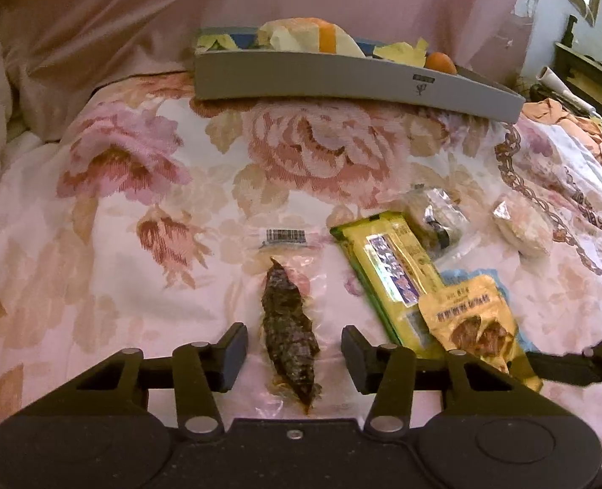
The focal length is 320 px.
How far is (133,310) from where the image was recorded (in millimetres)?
154

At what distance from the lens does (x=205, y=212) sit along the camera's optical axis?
0.206 meters

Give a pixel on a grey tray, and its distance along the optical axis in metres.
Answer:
(333, 81), 0.217 metres

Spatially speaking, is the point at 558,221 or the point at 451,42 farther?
the point at 451,42

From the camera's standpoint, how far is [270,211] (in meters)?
0.223

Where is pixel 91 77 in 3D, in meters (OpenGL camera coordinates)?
(-0.228, 0.189, -0.256)

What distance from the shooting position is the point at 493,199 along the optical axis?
29.4cm

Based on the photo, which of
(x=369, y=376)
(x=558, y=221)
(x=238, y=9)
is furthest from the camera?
(x=238, y=9)

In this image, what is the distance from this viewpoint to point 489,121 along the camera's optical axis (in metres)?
0.298

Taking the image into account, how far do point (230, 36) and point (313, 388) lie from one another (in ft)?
1.432

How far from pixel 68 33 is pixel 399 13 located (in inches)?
20.95

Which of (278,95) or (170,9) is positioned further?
(170,9)

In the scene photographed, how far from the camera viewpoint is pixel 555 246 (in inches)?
10.39

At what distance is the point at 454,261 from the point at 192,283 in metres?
0.188

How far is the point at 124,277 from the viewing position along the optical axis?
0.159 meters

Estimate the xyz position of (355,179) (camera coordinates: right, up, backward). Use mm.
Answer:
(45, 53, -251)

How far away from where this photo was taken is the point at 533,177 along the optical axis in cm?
35.0

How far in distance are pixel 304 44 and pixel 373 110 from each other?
82mm

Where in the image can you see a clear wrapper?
[291, 338]
